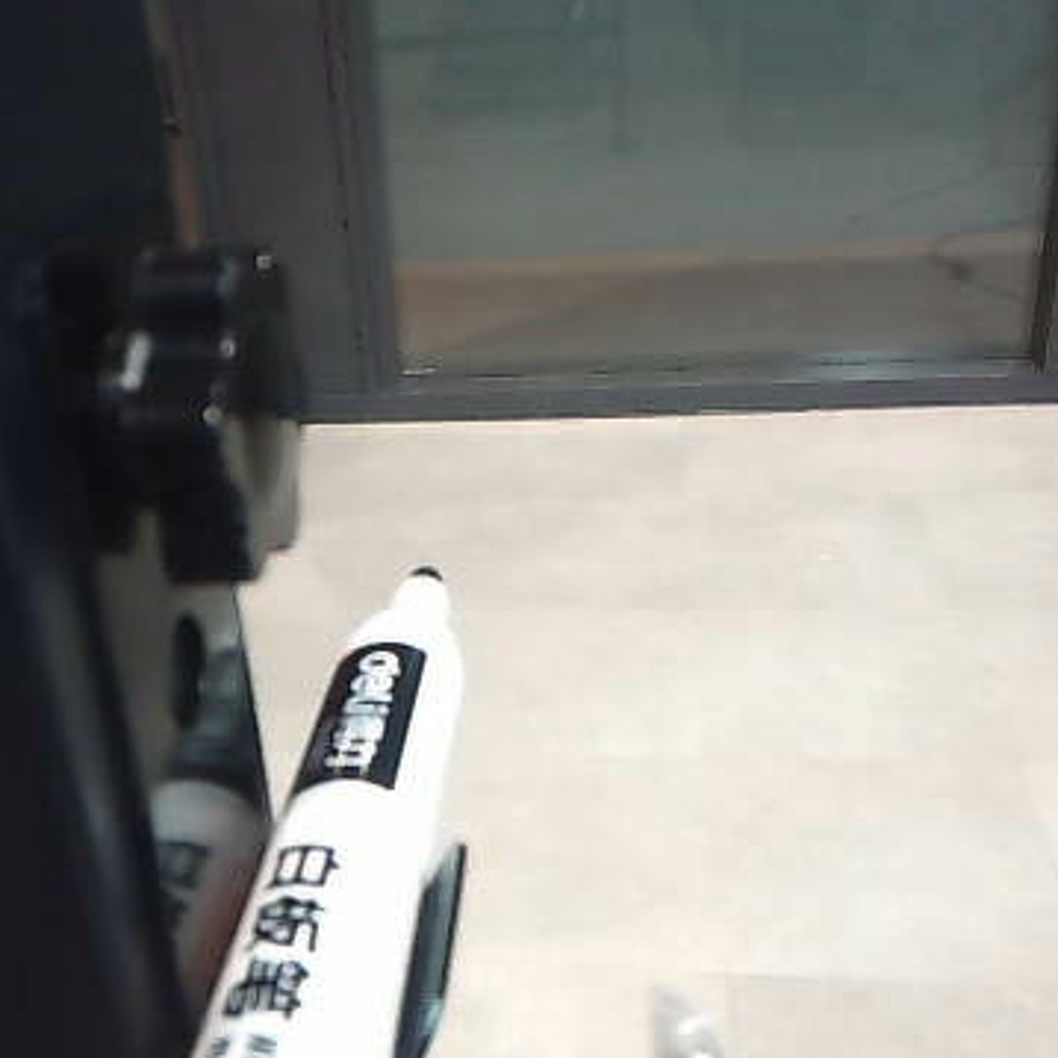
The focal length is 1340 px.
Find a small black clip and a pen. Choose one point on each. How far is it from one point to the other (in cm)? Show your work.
Small black clip: at (431, 962), depth: about 11.1 cm
Pen: at (328, 918), depth: about 10.7 cm
Gap across the image: about 1.0 cm
Depth gap = 11.1 - 10.7 = 0.4 cm
Straight-line distance = sqrt(gap across the image^2 + depth gap^2) = sqrt(1.0^2 + 0.4^2) = 1.1 cm
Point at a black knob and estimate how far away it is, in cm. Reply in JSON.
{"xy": [181, 387], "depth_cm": 8.0}
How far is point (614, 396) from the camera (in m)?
2.076
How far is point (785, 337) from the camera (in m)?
2.031
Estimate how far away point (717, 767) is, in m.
1.394
